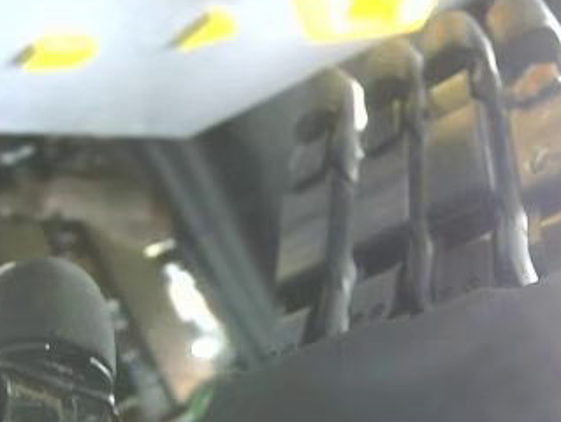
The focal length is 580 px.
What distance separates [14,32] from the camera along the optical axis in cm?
32.7

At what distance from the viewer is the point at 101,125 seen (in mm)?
527

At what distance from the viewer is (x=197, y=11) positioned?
1.325 feet

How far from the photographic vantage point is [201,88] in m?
0.570

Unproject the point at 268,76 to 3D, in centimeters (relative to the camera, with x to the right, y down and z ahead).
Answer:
(-1.2, -14.5, 63.6)

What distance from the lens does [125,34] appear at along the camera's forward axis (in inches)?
15.26

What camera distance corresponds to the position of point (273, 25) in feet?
1.623

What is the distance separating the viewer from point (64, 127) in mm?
491

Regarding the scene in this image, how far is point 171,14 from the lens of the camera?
15.31 inches

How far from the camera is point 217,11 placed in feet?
1.373
